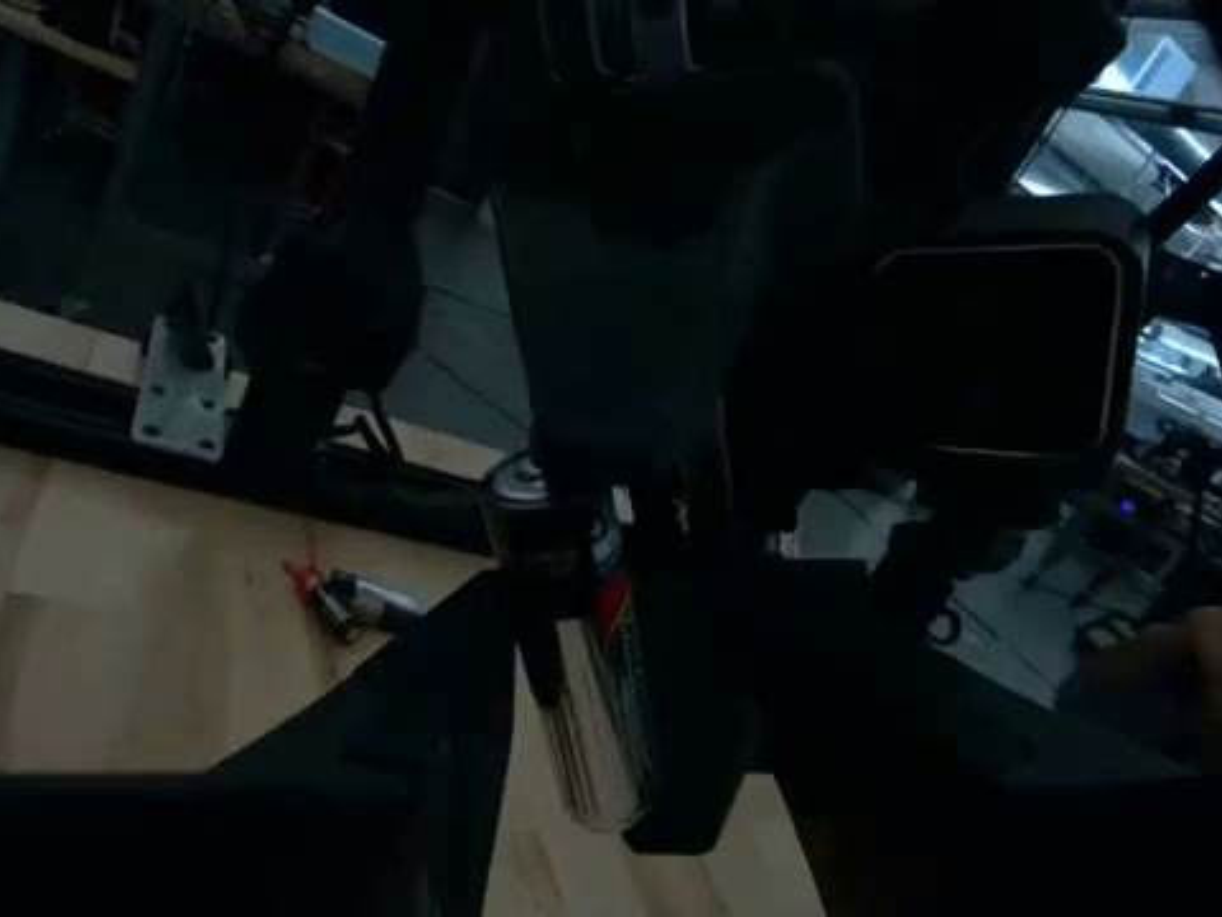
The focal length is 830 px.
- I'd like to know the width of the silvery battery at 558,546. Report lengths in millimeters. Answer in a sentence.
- The silvery battery at 558,546 is roughly 13 mm across.
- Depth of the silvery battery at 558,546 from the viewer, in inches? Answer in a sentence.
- The z-distance from the camera to the silvery battery at 558,546 is 3.5 in.
